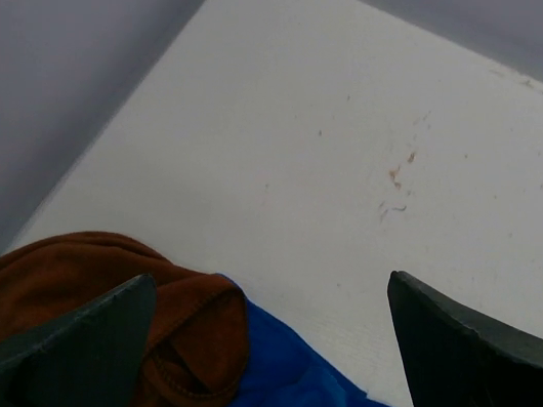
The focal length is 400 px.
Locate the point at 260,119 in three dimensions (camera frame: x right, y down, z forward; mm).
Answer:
(-11, -93, 449)

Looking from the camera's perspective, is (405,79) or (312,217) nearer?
(312,217)

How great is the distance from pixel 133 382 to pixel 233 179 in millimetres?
300

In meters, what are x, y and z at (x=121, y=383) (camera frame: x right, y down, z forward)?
(-0.044, 0.053, 0.118)

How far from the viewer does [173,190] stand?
40.7 centimetres

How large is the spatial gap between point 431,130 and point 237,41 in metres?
0.26

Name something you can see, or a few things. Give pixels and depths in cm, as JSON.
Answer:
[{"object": "brown towel", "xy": [83, 273], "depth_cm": 32.4}, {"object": "blue towel", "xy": [288, 396], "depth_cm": 28.0}]

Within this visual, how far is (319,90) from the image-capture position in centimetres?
47.3

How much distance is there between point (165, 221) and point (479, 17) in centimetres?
48.0

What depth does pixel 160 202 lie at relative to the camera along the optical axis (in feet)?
1.31

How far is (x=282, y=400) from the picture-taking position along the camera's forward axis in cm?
27.9

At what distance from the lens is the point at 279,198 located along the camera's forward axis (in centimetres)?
41.3

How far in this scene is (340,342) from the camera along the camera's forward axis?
1.182ft

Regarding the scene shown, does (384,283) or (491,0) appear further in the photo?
(491,0)

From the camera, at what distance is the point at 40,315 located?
31.6 cm

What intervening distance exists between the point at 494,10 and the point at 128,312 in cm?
57.9

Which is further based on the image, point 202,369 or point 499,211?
point 499,211

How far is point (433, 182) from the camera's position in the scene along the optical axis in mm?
437
